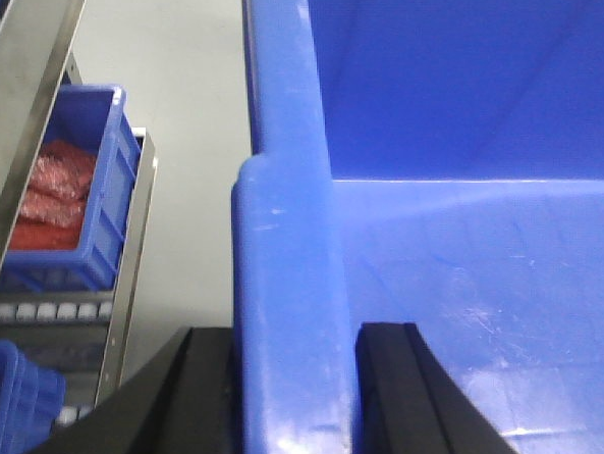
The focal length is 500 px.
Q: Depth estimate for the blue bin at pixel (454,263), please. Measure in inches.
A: 11.8 in
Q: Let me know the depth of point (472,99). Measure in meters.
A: 0.247 m
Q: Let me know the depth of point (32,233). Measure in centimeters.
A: 86.8 cm
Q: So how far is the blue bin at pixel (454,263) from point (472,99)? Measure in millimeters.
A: 100 mm
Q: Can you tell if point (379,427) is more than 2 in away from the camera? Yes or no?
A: yes
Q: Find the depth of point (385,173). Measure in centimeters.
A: 31.1 cm
